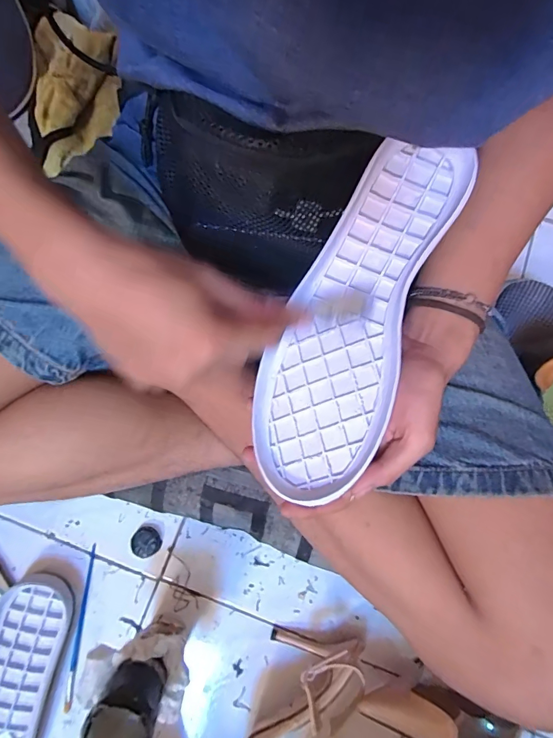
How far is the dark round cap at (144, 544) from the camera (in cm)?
44.9
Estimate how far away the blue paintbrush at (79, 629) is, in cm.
43.2
